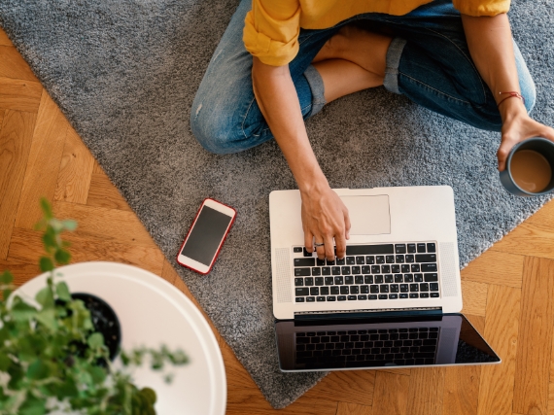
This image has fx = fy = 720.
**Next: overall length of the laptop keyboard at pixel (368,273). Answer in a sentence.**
The maximum extent of the laptop keyboard at pixel (368,273) is roughly 0.9 feet.

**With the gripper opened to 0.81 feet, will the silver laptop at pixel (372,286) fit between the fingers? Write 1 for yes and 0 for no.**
0

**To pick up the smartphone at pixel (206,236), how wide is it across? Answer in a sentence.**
The estimated width of the smartphone at pixel (206,236) is 0.2 feet.

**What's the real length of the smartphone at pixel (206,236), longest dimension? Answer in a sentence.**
Along its longest axis, the smartphone at pixel (206,236) measures 0.5 feet.

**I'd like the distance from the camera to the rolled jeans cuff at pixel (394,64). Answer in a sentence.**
The distance from the camera to the rolled jeans cuff at pixel (394,64) is 4.5 feet.

